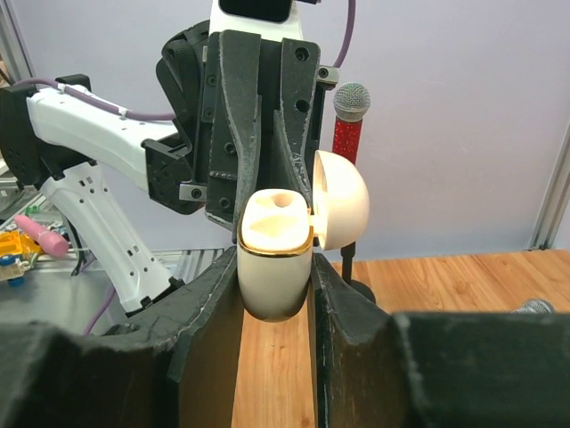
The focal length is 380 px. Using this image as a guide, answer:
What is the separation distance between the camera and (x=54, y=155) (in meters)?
0.45

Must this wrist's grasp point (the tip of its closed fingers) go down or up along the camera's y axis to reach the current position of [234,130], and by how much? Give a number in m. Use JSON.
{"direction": "up", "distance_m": 0.055}

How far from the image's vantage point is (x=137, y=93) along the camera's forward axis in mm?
686

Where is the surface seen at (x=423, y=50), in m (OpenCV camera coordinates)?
(0.245, -0.289, 0.665)

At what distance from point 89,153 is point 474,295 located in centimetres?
66.3

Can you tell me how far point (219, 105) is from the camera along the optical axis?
0.20 metres

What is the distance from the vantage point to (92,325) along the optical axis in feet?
2.17

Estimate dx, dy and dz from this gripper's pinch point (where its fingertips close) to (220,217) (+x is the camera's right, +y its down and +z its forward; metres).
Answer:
(-0.031, -0.015, 0.055)

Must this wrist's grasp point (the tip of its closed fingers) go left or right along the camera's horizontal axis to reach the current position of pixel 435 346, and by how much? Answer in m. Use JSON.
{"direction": "right", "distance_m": 0.016}

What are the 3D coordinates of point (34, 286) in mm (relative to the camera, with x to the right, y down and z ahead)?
(-502, 145, 770)

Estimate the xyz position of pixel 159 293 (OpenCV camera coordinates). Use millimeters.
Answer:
(-164, 105, 506)

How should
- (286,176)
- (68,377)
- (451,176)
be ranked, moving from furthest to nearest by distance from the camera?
(451,176)
(286,176)
(68,377)

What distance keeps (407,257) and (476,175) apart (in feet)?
0.76

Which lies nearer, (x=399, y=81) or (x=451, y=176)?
(x=399, y=81)

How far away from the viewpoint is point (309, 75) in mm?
196

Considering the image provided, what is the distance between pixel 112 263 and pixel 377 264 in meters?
0.51

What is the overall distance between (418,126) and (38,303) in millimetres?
798

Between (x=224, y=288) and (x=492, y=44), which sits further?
(x=492, y=44)

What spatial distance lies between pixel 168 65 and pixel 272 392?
451mm

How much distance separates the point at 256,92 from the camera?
18.8cm

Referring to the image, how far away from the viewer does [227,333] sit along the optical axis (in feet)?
0.36

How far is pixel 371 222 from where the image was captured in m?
0.83

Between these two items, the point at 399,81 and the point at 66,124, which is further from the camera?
the point at 399,81

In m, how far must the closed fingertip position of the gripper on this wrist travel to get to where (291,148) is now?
0.05

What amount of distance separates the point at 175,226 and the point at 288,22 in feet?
2.19

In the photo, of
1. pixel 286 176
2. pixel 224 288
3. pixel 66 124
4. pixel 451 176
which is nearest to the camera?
pixel 224 288

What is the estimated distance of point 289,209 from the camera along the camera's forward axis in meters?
0.12
